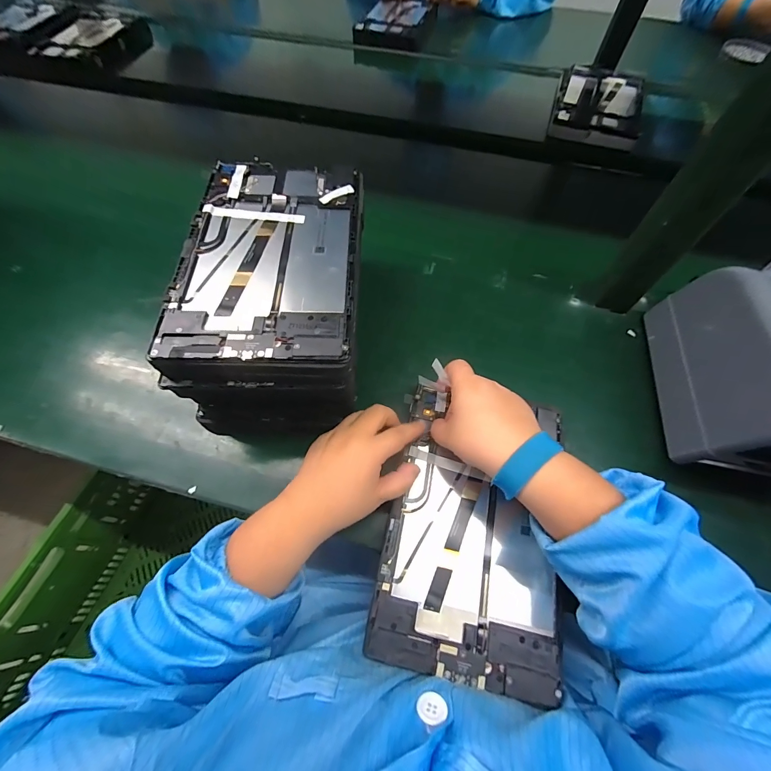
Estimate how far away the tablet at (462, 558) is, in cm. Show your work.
Endpoints: (420, 441), (555, 707)
Actual span ≈ 26.5 cm
Span in pixels = √((555 - 420)² + (707 - 441)²) = 298 px
Focal length ≈ 350 px
Distance from the camera = focal length · actual span / span in pixels = 350 · 26.5 / 298 = 31.1 cm
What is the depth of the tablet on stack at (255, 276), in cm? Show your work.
Endpoints: (163, 302), (353, 302)
Actual span ≈ 17.0 cm
Span in pixels = 353 - 163 = 190 px
Distance from the camera = focal length · actual span / span in pixels = 350 · 17.0 / 190 = 31.3 cm
